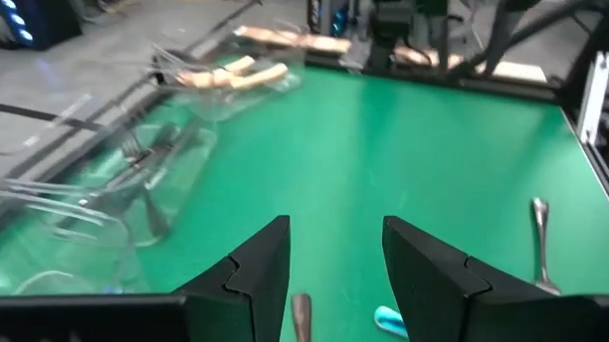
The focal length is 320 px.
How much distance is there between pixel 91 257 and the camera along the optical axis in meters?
0.350

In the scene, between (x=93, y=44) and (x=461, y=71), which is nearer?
(x=461, y=71)

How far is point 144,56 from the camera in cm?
260.8

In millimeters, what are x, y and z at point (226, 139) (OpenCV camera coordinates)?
(-124, -50, 515)

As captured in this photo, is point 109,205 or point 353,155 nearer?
point 109,205

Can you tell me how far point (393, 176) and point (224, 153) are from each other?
0.252m

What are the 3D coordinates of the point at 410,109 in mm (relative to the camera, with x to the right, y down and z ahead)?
(194, -112, 589)

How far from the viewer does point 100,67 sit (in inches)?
97.22

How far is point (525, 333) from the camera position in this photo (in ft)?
0.148

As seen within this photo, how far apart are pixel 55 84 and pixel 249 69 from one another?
92.35 inches

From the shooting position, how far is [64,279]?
0.331m

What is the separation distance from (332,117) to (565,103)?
1.465ft

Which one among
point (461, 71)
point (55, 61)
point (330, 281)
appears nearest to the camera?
point (330, 281)

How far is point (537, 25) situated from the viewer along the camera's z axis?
547mm

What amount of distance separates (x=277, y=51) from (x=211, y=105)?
24.6cm

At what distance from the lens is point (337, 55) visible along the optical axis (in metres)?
0.731

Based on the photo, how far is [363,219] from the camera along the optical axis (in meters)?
0.399

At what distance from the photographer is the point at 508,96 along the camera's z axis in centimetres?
62.7

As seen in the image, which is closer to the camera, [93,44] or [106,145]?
[106,145]

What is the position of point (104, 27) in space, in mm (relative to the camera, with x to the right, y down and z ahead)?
(-1877, -1353, 3036)

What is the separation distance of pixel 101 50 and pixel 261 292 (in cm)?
327.8

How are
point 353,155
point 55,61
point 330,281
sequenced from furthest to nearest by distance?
1. point 55,61
2. point 353,155
3. point 330,281

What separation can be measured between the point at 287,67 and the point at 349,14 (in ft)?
7.551
